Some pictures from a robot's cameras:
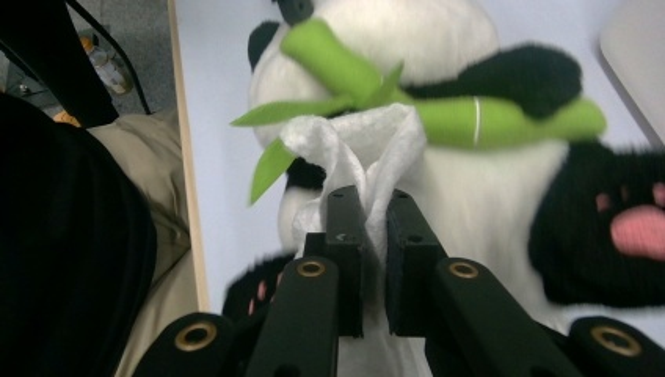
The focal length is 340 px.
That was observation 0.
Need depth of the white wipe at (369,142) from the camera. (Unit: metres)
~0.116 meters
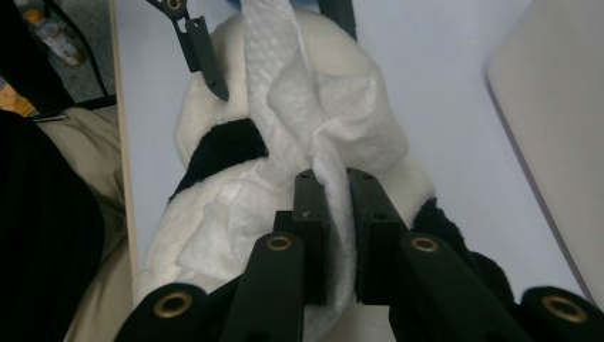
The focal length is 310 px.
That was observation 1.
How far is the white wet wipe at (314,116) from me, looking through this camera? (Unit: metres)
~0.122 meters
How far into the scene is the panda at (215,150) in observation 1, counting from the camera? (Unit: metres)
~0.152 meters
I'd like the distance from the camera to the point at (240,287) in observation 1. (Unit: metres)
~0.058 meters
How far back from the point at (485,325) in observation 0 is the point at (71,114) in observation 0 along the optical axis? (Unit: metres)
~0.462 meters
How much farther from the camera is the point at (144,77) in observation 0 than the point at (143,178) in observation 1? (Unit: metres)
0.952 meters
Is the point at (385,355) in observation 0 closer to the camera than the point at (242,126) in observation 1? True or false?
true
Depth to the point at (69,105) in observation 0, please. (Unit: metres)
~0.499 meters
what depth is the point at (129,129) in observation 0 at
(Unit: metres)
~0.386 meters
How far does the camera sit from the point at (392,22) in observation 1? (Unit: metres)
~0.305 meters
